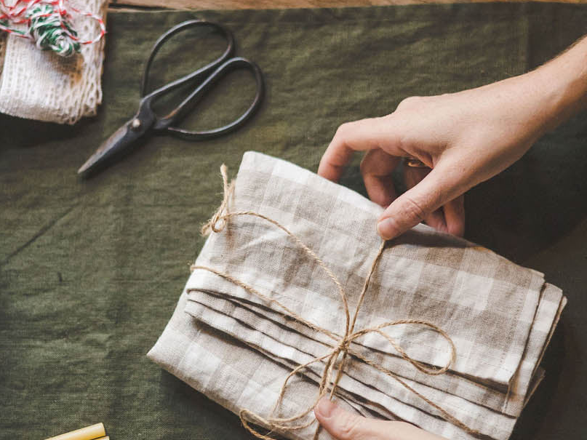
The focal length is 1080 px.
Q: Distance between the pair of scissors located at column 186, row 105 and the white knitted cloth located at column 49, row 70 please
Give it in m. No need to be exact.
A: Around 0.10 meters.
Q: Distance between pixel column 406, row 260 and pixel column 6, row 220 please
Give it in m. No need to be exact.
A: Around 0.29 meters.
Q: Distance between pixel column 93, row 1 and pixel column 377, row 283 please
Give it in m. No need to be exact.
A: Around 0.29 meters.
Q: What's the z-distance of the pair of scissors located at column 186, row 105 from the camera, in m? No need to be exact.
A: The camera is 0.80 meters from the pair of scissors located at column 186, row 105.
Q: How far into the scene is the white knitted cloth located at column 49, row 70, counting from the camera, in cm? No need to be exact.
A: Around 80 centimeters.
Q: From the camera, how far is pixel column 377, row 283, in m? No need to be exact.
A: It's 0.74 meters away.
